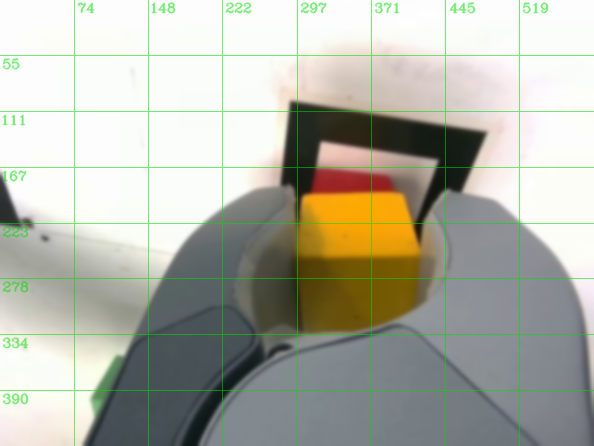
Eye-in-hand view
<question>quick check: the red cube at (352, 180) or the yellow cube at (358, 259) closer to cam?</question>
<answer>The yellow cube</answer>
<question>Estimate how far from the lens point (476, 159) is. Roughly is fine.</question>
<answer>18cm</answer>
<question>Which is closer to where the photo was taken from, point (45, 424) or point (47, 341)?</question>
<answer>Point (47, 341)</answer>
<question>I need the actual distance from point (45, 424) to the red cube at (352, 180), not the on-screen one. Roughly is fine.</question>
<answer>44cm</answer>
